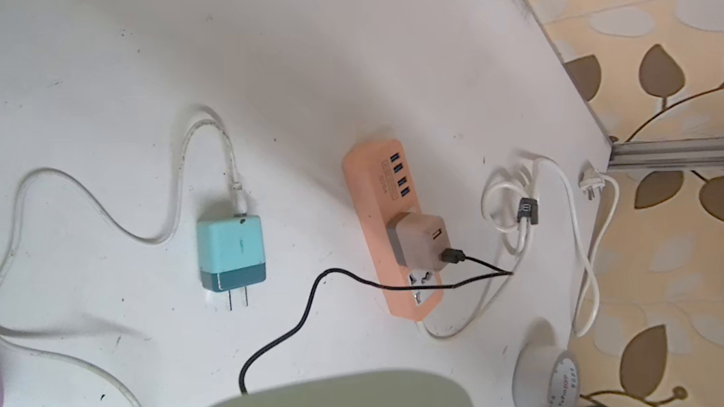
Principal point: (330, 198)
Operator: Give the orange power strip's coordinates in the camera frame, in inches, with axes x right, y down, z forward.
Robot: (1.7, -0.6, 15.3)
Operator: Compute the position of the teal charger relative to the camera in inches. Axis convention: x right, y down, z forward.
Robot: (-2.6, 1.1, 12.0)
